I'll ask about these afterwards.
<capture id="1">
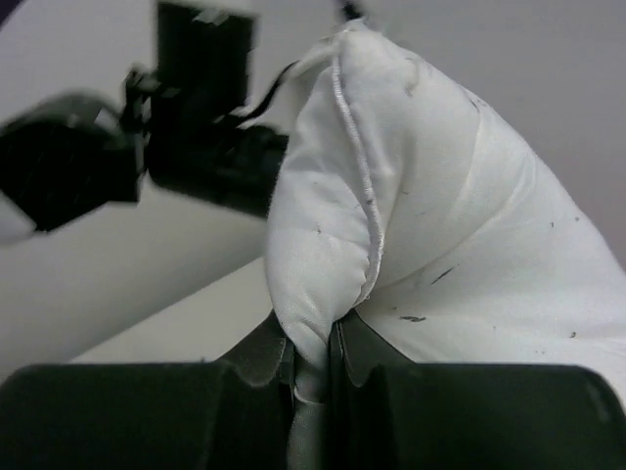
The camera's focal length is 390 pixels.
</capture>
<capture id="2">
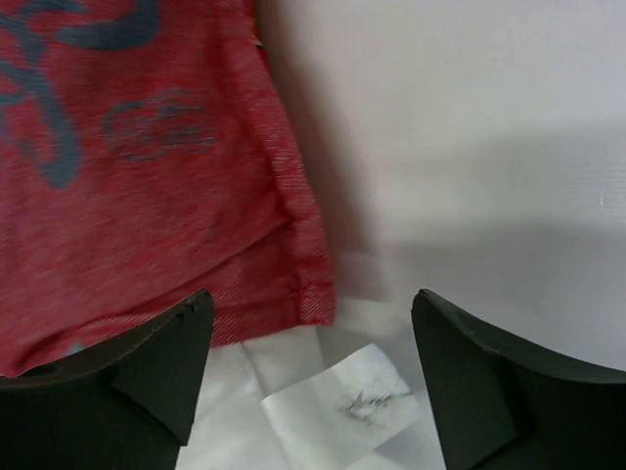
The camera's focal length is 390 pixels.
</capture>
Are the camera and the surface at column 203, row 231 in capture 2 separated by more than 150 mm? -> yes
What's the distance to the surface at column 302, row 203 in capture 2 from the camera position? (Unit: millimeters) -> The camera is 237 mm from the surface at column 302, row 203 in capture 2.
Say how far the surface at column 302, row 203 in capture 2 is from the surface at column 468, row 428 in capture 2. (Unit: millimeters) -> They're about 165 mm apart.
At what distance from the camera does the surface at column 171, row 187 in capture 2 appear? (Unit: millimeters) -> 218 mm or so.
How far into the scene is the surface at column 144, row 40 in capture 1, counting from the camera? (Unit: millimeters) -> Around 647 mm.
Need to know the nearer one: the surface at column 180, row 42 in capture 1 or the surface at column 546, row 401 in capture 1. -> That would be the surface at column 546, row 401 in capture 1.
